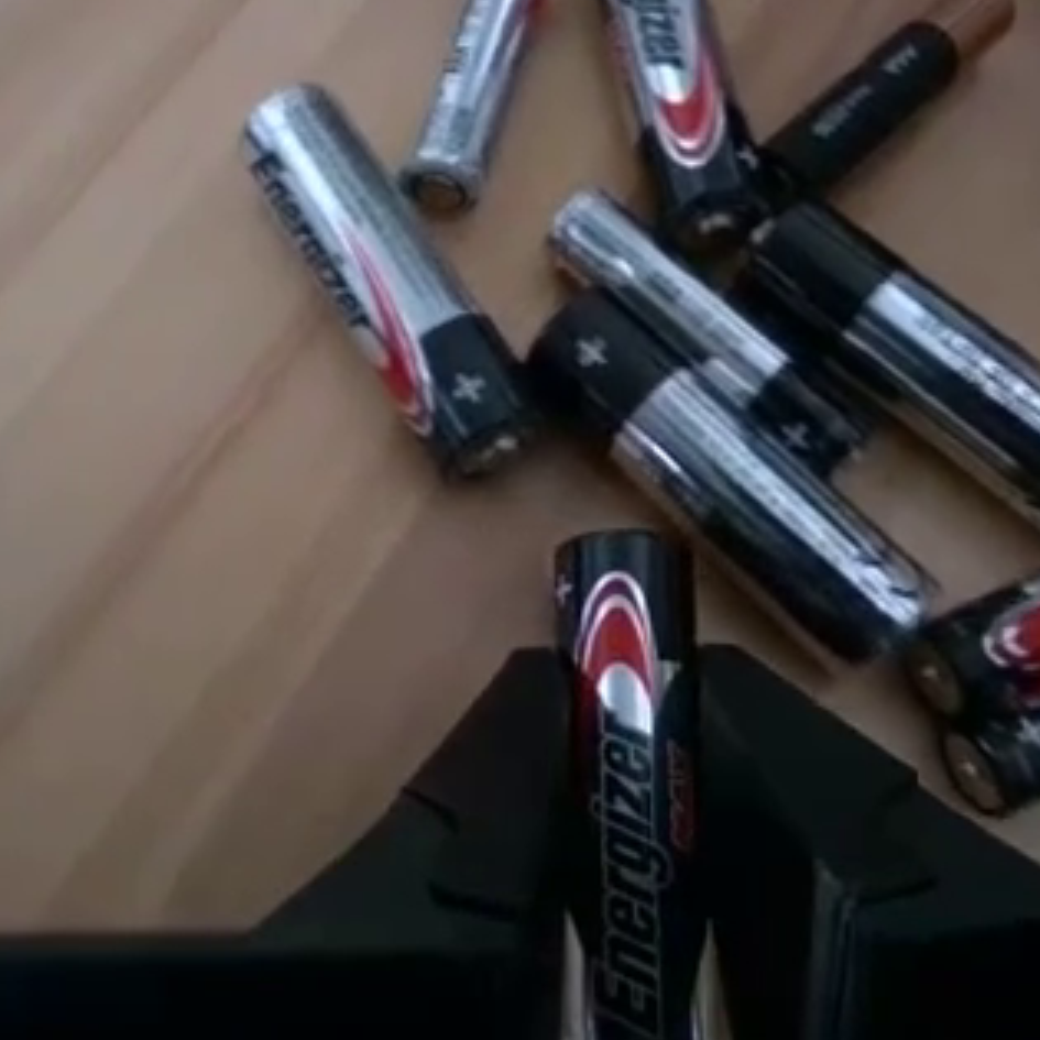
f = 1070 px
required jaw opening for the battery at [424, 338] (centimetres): 1.3
